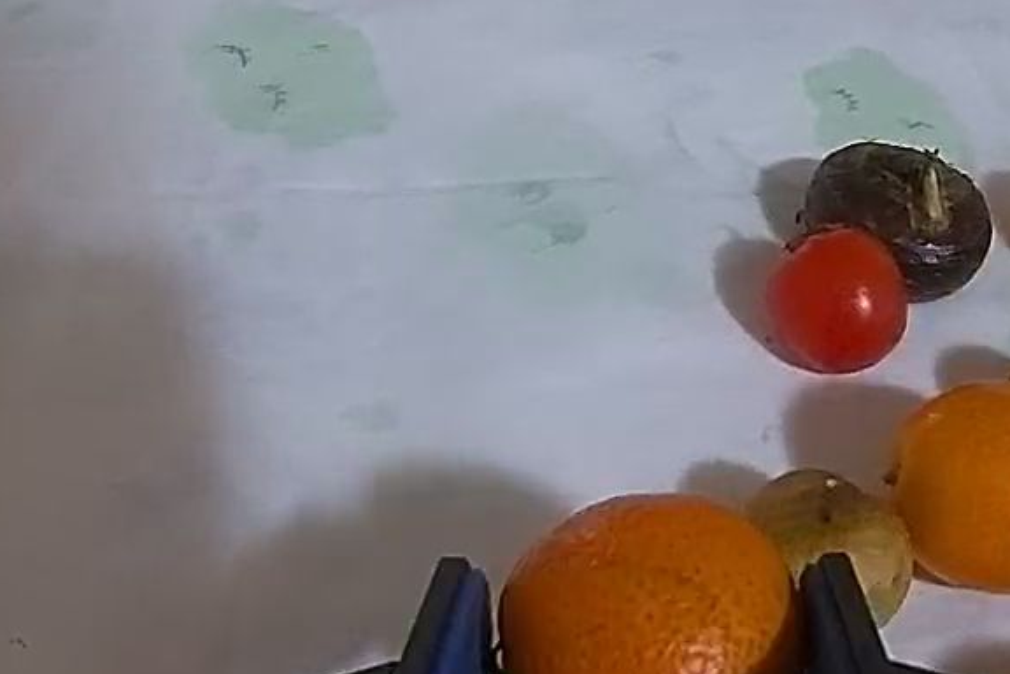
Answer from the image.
Is the width of the red tomato at <833, 288> small enough for fingers that open to 1.2cm?
[A] Yes [B] No
B
Moving the orange at <649, 629> horizontally to reach the red tomato at <833, 288>: right or left?
[A] right [B] left
A
Which is it for the orange at <649, 629> to reach the red tomato at <833, 288>: farther from the camera, or closer to it?
[A] farther [B] closer
A
Moving the red tomato at <833, 288> toward the orange at <649, 629>: up or down, as seen in the picture?
[A] up [B] down
B
